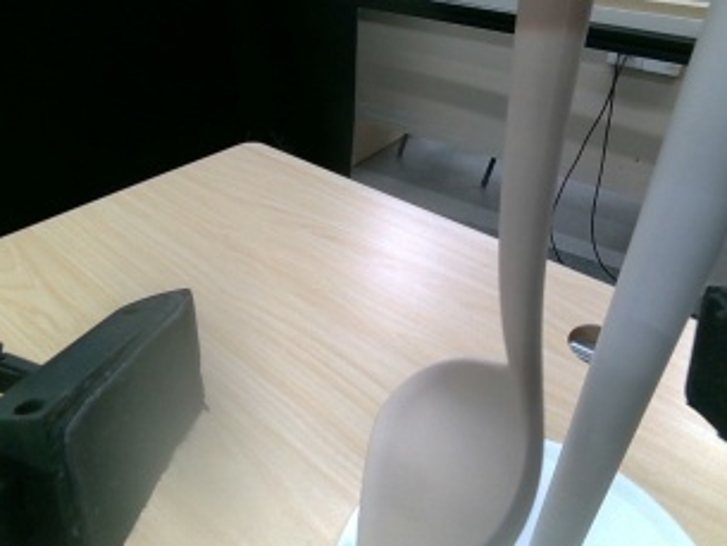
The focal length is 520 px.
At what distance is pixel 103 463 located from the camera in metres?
0.067

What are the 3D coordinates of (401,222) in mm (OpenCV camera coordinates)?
(43, -55, 573)

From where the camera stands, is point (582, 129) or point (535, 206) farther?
point (582, 129)

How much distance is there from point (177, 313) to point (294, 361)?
33.5cm

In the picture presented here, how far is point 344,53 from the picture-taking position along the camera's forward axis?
4.619ft

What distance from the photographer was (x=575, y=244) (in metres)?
1.661

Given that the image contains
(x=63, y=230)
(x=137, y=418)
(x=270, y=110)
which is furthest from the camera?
(x=270, y=110)

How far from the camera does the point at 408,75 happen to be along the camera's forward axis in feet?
5.684

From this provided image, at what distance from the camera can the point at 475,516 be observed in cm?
14.2

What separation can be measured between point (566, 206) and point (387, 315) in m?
1.426

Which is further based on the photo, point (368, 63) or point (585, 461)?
point (368, 63)

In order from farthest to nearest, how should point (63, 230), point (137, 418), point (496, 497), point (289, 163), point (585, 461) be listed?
point (289, 163) > point (63, 230) > point (585, 461) > point (496, 497) > point (137, 418)

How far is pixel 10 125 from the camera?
126.1 centimetres

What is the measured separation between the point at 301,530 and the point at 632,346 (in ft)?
0.784

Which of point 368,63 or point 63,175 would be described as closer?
point 63,175

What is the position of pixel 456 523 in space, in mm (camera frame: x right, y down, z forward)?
(26, 70, 143)

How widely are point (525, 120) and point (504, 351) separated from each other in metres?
0.335

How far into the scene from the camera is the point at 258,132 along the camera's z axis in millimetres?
1785

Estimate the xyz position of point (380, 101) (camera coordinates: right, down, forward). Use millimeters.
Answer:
(63, -618, 1865)

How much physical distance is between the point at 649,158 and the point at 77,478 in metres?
1.587

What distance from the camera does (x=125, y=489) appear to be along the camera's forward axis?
0.071 m

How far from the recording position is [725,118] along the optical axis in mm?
97

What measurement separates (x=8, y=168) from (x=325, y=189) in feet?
3.407
